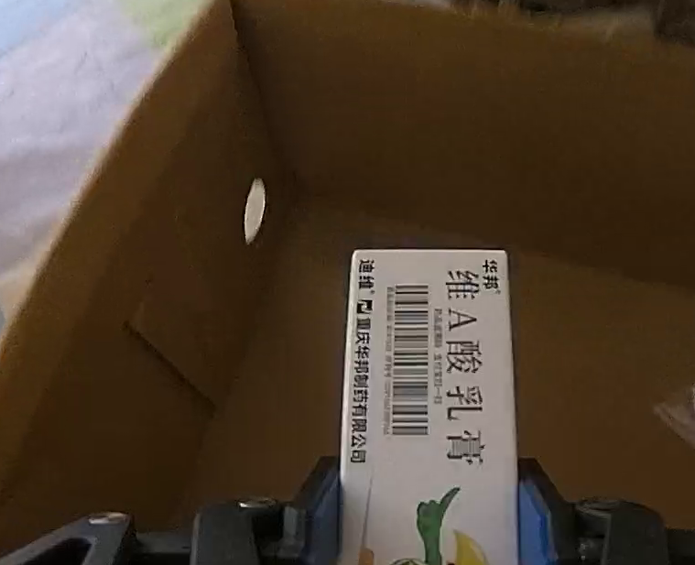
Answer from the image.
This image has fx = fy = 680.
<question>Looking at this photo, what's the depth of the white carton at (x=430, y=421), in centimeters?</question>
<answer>14.0</answer>
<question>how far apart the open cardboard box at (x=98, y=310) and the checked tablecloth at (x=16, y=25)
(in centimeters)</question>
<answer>34.8</answer>
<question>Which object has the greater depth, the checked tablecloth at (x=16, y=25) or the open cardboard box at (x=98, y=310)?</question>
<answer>checked tablecloth</answer>
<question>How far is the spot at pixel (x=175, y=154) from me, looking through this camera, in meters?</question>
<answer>0.211</answer>
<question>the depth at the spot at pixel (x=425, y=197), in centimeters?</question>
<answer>28.1</answer>
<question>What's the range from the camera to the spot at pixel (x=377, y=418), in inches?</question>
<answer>5.6</answer>
